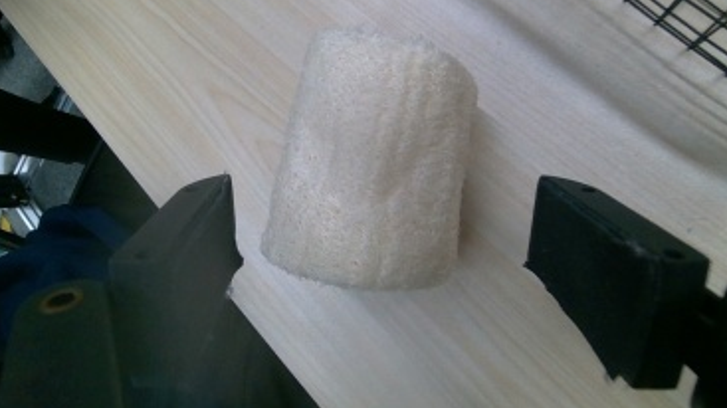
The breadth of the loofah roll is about 0.06 m.
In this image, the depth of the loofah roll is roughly 0.13 m.
